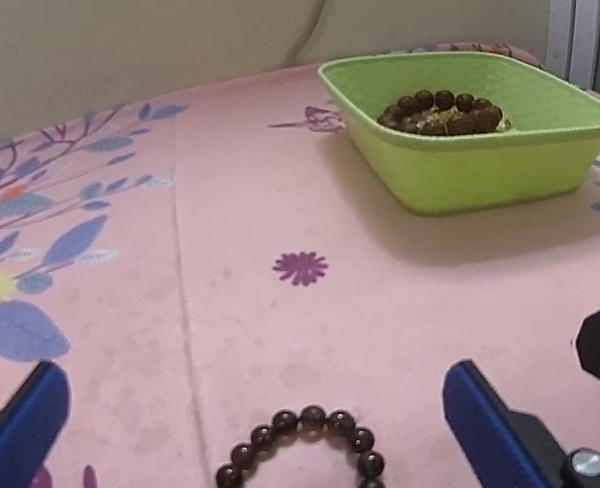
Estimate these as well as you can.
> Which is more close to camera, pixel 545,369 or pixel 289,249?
pixel 545,369
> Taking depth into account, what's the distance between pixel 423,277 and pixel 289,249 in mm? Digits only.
69
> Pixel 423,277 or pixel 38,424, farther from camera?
pixel 423,277
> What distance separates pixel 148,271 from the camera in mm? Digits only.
225
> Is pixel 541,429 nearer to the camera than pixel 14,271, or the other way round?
pixel 541,429
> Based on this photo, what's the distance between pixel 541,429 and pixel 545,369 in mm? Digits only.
95
